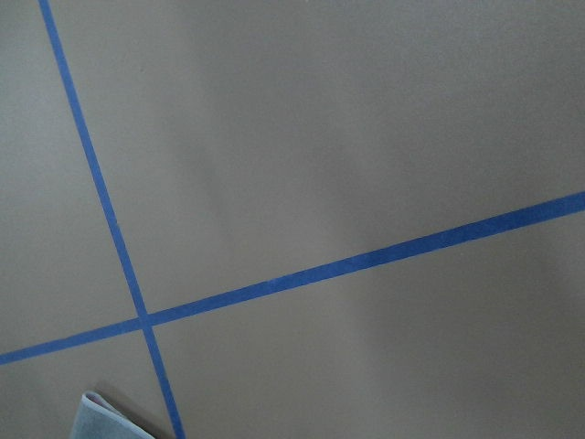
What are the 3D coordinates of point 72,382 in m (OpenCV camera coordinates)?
(-0.202, 0.151, 0.386)

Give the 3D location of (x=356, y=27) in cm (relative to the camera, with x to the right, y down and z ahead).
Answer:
(4.0, -11.9, 26.4)

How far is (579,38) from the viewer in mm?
222

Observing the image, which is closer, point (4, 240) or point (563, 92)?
point (563, 92)

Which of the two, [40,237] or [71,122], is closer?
[71,122]

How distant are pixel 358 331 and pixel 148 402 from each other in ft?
0.648

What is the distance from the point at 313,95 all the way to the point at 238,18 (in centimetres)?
7.9

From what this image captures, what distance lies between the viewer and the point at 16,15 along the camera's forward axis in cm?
37.0

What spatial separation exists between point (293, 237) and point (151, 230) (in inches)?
4.82

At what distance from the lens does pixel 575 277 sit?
233mm

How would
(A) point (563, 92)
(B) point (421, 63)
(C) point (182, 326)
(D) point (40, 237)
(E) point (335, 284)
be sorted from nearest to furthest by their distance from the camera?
(A) point (563, 92), (B) point (421, 63), (E) point (335, 284), (C) point (182, 326), (D) point (40, 237)

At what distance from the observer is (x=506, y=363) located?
0.250 metres

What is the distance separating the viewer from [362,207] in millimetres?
273

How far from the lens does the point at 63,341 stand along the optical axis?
15.20 inches

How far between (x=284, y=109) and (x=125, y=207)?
157mm

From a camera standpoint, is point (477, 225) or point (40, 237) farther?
point (40, 237)

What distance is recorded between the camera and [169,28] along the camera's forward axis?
1.030ft

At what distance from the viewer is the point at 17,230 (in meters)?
0.395

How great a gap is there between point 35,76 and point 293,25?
0.798 ft

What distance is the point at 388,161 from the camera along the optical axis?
0.868ft

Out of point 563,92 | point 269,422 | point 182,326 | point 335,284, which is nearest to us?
point 563,92

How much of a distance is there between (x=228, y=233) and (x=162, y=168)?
0.246 ft

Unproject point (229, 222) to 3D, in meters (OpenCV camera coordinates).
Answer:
(-0.046, 0.003, 0.310)
